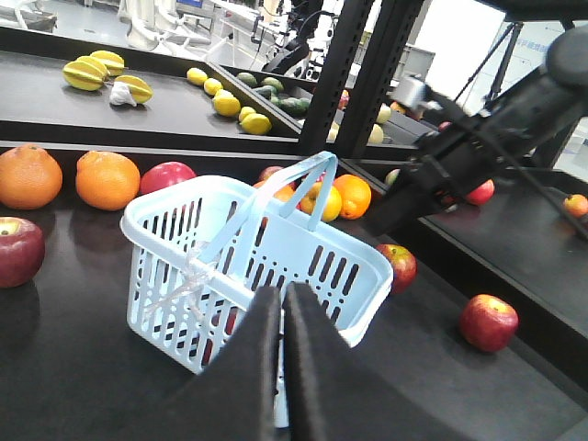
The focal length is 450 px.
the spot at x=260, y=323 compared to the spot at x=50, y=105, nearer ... the spot at x=260, y=323
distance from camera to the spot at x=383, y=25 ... 102.1 cm
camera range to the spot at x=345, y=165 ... 106.2 cm
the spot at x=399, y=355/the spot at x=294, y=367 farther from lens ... the spot at x=399, y=355
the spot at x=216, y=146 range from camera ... 97.8 cm
